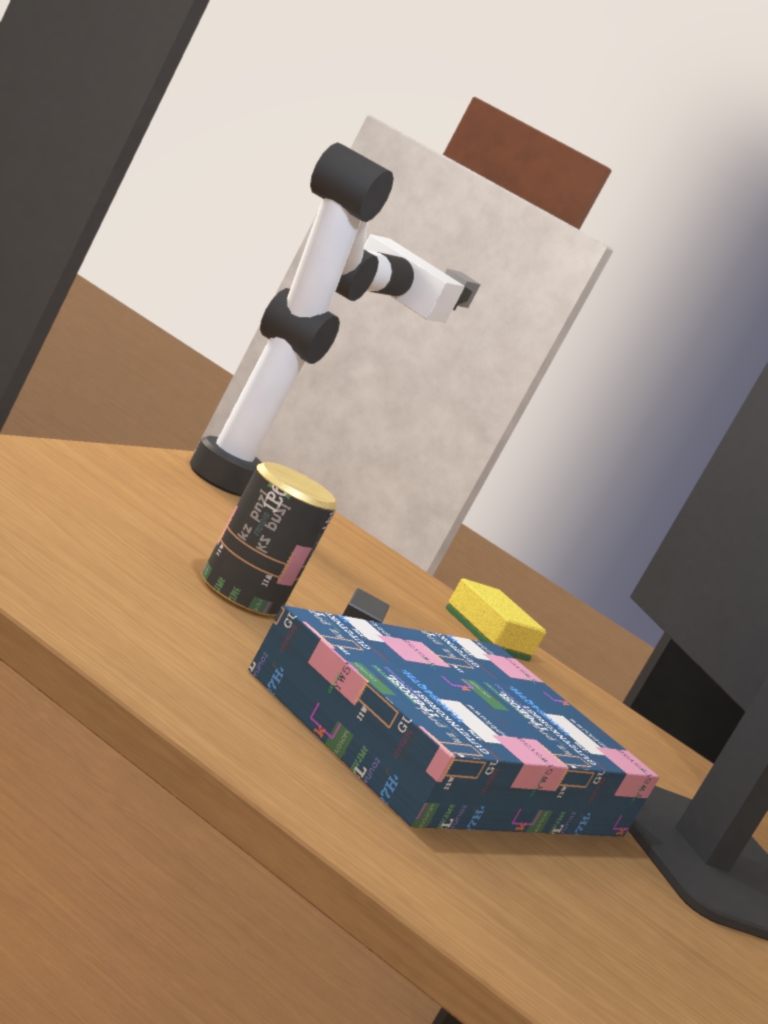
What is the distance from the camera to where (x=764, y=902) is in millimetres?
1346

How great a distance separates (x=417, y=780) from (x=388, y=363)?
253.8 cm

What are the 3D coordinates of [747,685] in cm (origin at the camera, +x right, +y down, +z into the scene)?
(30.5, 14.6, 143.7)

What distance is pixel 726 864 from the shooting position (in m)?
1.37

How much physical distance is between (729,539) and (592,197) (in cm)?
309.6

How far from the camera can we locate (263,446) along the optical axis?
3770mm

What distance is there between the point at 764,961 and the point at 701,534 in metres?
0.44

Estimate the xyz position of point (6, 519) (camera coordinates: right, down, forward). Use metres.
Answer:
(-0.290, 0.006, 1.314)

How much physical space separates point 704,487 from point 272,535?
44.4cm

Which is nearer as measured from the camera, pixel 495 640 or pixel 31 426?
pixel 495 640

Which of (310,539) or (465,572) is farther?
(465,572)

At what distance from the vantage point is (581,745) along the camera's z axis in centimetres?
131.3

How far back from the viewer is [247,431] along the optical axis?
171.2 centimetres

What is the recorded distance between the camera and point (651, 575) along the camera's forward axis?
5.294 feet

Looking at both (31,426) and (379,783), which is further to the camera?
(31,426)

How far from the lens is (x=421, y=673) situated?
4.189 ft

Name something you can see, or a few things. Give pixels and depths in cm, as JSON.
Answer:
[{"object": "box", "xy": [450, 728], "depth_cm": 119.2}, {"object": "can", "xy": [269, 539], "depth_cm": 137.9}]

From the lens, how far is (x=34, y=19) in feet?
11.46
